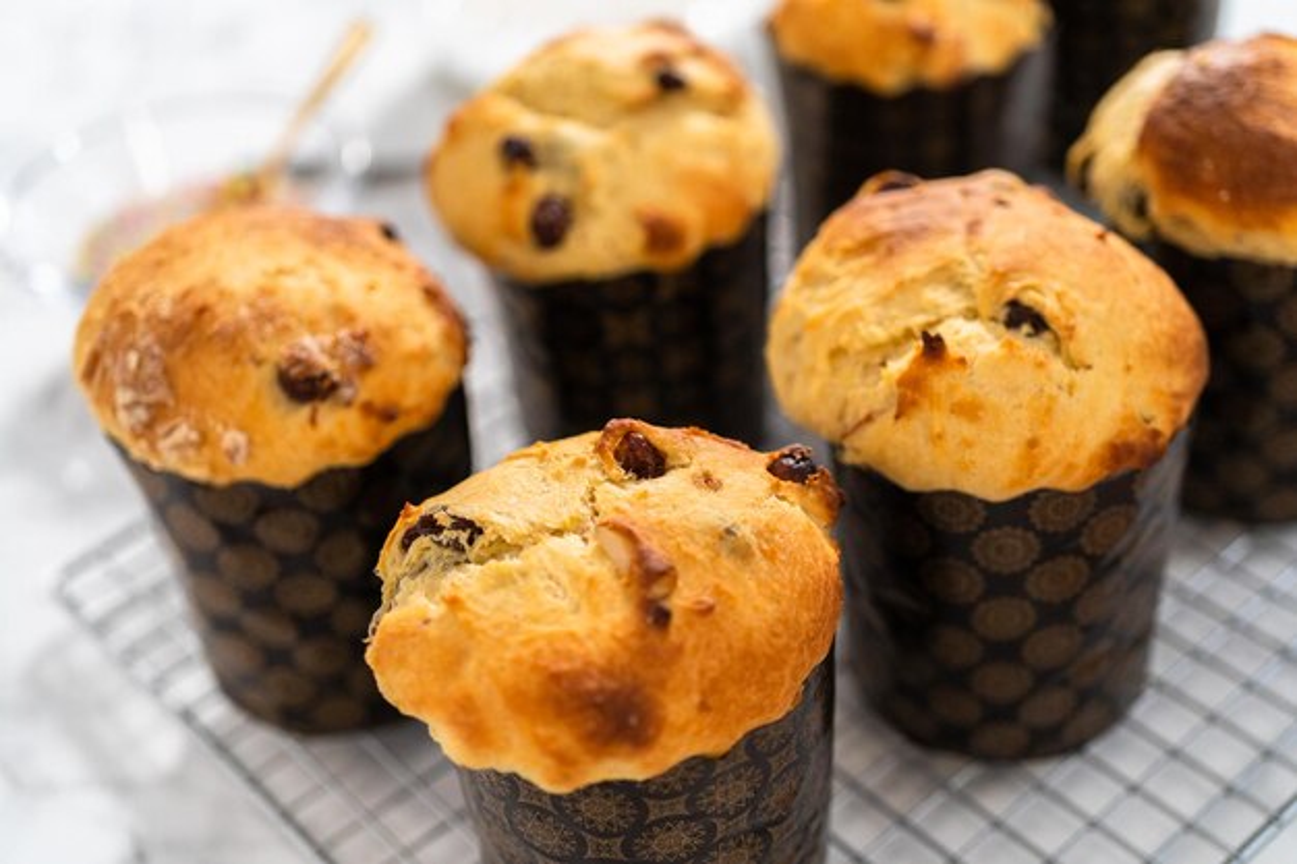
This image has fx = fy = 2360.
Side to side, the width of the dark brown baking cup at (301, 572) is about 3.0 inches.
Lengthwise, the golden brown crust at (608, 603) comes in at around 3.3 inches.
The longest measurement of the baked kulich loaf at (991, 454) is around 4.5 inches.
